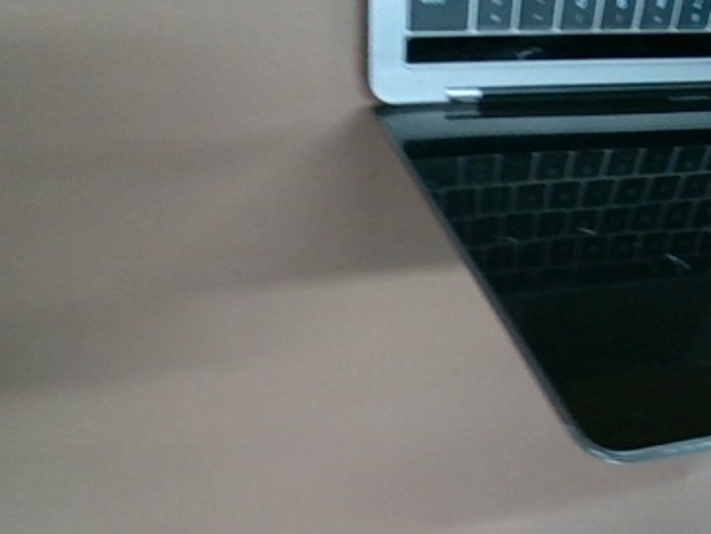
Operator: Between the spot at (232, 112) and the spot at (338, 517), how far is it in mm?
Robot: approximately 241 mm
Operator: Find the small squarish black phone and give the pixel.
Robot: I don't see any small squarish black phone in this image.
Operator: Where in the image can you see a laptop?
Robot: (671, 159)
